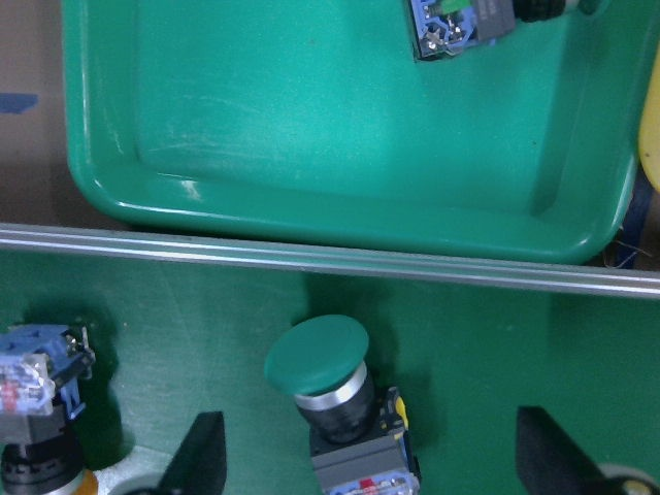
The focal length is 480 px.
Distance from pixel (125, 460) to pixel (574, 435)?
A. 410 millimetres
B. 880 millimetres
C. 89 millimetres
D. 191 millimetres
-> D.
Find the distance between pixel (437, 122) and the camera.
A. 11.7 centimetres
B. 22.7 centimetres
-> B.
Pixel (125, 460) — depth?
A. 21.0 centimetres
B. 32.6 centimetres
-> A.
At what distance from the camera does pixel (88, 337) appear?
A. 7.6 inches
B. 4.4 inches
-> A.
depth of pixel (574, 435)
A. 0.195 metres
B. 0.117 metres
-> A.
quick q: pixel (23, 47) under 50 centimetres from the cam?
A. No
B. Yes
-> B.
